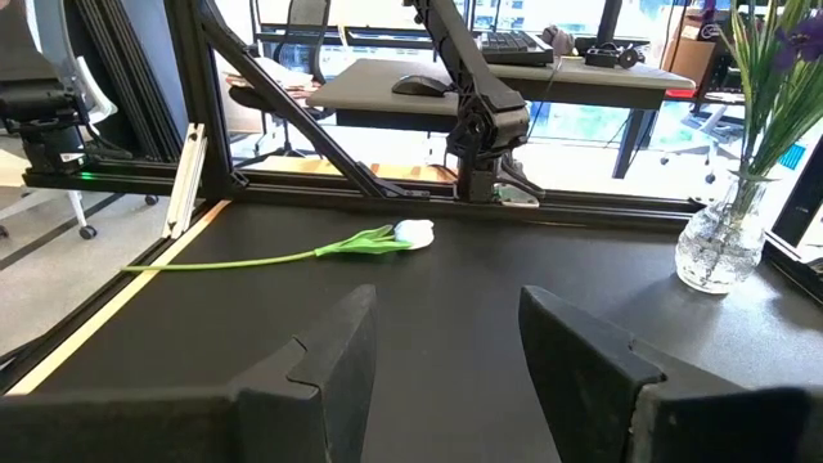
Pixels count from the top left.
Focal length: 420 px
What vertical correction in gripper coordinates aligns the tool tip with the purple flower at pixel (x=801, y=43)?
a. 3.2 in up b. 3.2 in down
a. 3.2 in up
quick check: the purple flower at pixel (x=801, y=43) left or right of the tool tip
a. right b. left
a. right
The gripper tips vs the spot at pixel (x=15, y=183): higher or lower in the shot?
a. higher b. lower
b. lower
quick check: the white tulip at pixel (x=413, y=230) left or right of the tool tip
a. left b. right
a. left
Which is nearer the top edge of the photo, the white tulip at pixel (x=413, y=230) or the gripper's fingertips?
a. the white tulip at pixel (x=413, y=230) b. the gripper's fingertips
a. the white tulip at pixel (x=413, y=230)
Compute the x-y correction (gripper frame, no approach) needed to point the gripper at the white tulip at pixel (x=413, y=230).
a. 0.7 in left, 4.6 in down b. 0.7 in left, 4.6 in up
a. 0.7 in left, 4.6 in down
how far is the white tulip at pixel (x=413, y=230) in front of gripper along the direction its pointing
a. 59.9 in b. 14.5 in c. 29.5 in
b. 14.5 in
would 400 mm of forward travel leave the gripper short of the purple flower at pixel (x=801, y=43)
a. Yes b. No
b. No
